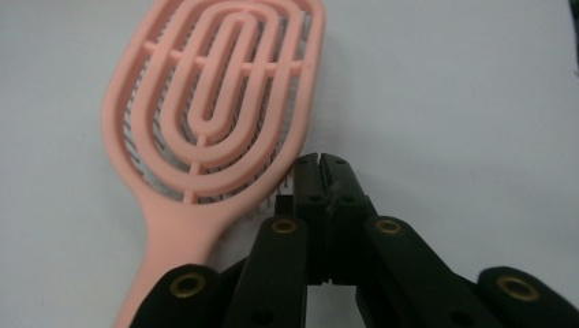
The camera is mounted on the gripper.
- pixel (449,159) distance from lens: 0.140 m
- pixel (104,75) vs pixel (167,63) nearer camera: Pixel (167,63)
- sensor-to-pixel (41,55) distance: 0.148 m
